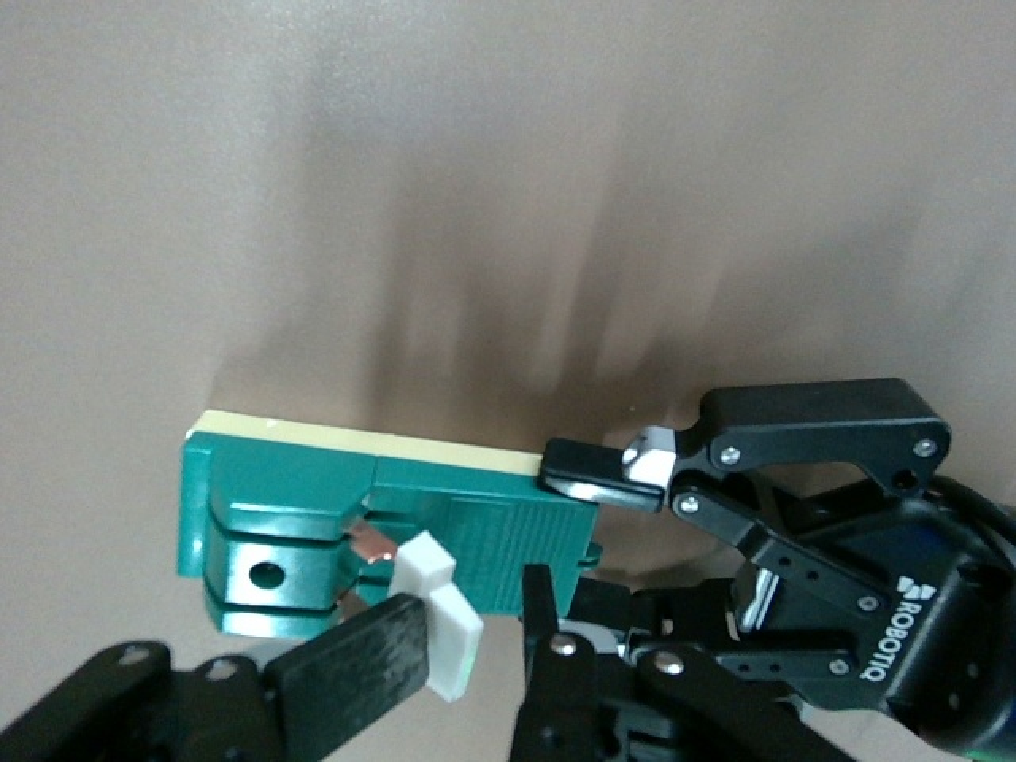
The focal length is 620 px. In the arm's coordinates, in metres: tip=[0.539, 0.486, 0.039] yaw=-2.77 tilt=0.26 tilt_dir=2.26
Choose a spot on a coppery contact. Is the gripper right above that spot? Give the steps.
Coppery contact: at (377, 546)
Going straight down, the gripper lands at: (471, 607)
Error right in the picture ≈ -0.024 m
Error up in the picture ≈ 0.016 m
Picture right, in the arm's axes = (cos(yaw), sin(yaw)) = (cos(-2.77), sin(-2.77)) = (-0.932, -0.363)
Picture up, in the arm's axes = (-sin(yaw), cos(yaw)) = (0.363, -0.932)
Move = error right × picture right + error up × picture up = -0.024 × (-0.932, -0.363) + 0.016 × (0.363, -0.932) = (0.028, -0.006) m
Target = tip + move = (0.539, 0.486) + (0.028, -0.006) = (0.567, 0.480) m
Distance to move = √(0.028² + (-0.006)²) = 0.029 m
Lined up (within 0.02 m)? 0.029 ≥ 0.02, so no
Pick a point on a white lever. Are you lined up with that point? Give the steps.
White lever: at (438, 611)
Going straight down, the gripper lands at: (471, 607)
Error right in the picture ≈ -0.008 m
Error up in the picture ≈ 0.014 m
Picture right, in the arm's axes = (cos(yaw), sin(yaw)) = (cos(-2.77), sin(-2.77)) = (-0.932, -0.363)
Picture up, in the arm's axes = (-sin(yaw), cos(yaw)) = (0.363, -0.932)
Move = error right × picture right + error up × picture up = -0.008 × (-0.932, -0.363) + 0.014 × (0.363, -0.932) = (0.013, -0.010) m
Target = tip + move = (0.539, 0.486) + (0.013, -0.010) = (0.552, 0.476) m
Distance to move = √(0.013² + (-0.010)²) = 0.016 m
Lined up (within 0.02 m)? 0.016 < 0.02, so yes
